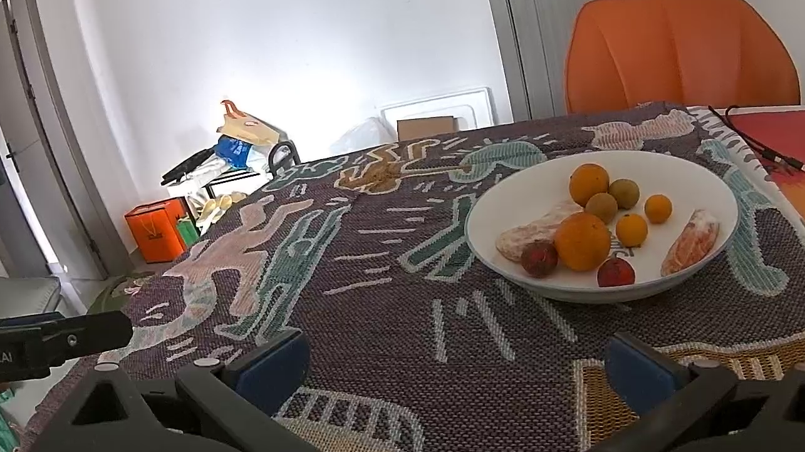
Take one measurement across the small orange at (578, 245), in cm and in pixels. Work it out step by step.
Physical size ≈ 4.0 cm
Endpoints: (562, 262), (602, 222)
Apparent size = sqrt((602 - 562)^2 + (262 - 222)^2) = 57 px
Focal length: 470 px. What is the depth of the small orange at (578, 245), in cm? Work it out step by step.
Distance from the camera = focal length * physical size / apparent size = 470 * 4.0 / 57 = 33.0 cm
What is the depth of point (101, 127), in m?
2.16
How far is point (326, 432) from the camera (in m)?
0.25
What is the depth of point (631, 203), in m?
0.38
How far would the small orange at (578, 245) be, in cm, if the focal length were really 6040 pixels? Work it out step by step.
Distance from the camera = focal length * physical size / apparent size = 6040 * 4.0 / 57 = 423.9 cm
